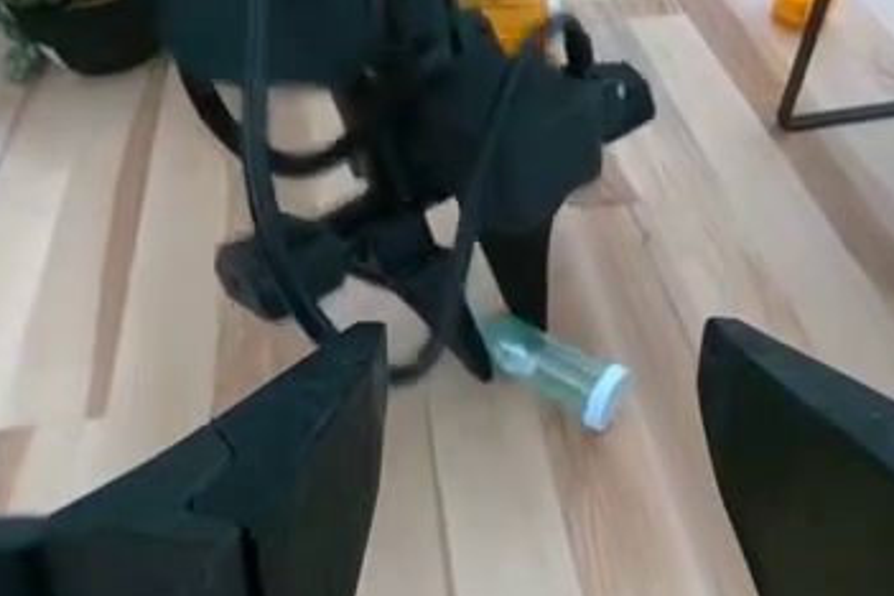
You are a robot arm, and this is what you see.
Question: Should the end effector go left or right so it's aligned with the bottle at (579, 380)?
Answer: right

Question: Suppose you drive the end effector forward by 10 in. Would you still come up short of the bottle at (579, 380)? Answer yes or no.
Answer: no

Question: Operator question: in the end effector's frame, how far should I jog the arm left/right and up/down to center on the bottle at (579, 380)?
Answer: right 1.3 in, down 4.8 in

